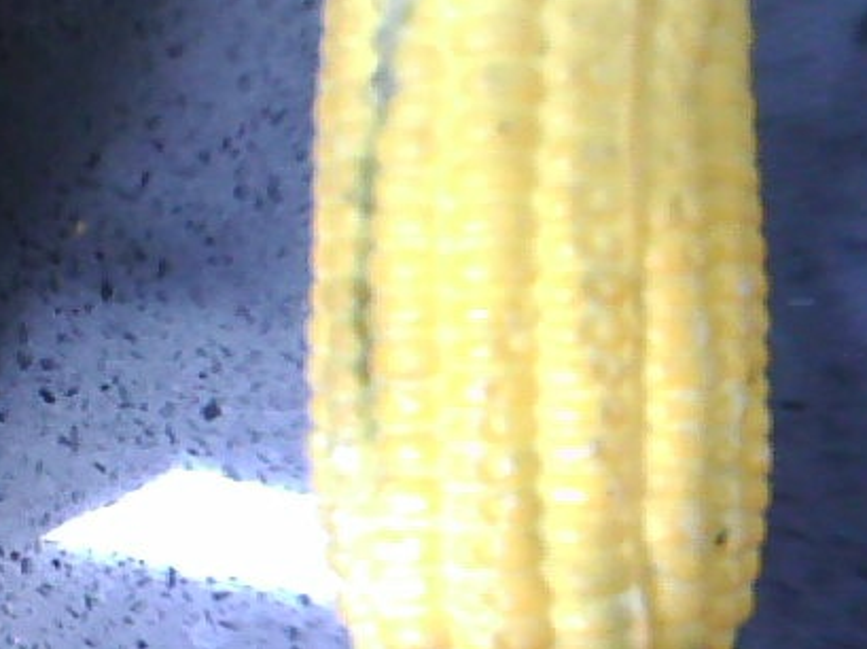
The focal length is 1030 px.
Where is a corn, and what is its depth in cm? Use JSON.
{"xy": [537, 314], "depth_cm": 9.2}
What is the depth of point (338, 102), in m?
0.099
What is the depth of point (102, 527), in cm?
17.7
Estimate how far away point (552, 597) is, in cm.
9.0
